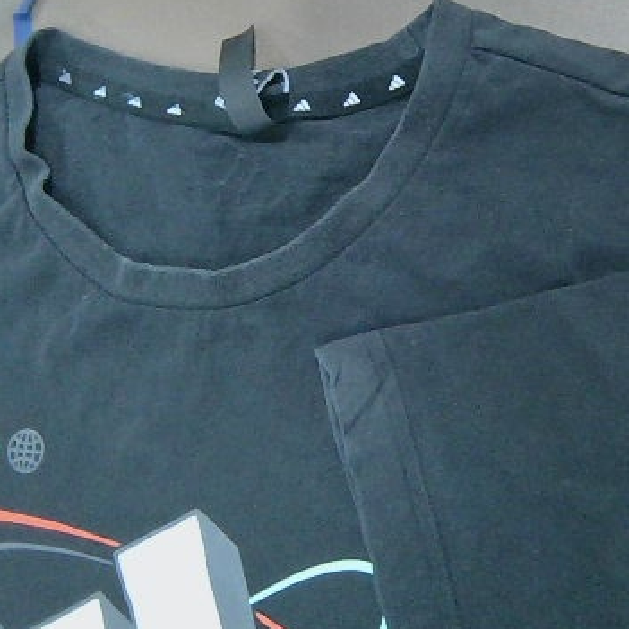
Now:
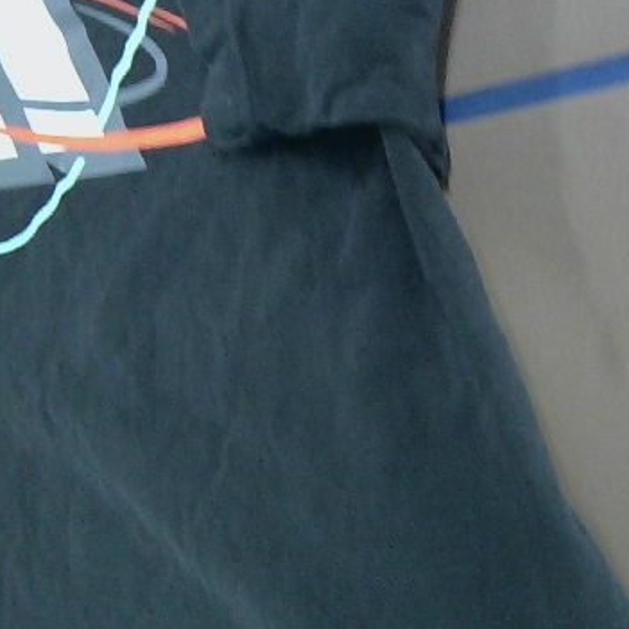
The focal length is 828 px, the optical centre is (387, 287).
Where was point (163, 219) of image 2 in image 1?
out of view
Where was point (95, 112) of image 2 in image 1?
out of view
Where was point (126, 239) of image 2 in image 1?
out of view
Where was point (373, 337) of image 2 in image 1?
out of view
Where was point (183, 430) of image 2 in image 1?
out of view
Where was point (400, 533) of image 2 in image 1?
out of view
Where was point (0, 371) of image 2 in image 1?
out of view
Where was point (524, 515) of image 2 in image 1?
out of view
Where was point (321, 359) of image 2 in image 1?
out of view
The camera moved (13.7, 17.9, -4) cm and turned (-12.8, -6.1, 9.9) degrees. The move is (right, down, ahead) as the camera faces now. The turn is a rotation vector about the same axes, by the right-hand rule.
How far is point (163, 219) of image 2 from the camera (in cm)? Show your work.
Match in image 1: out of view, so can't triangulate
Depth by eye ≈ 34.0 cm
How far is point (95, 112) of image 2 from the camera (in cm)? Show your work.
Match in image 1: out of view, so can't triangulate
Depth by eye ≈ 35.1 cm
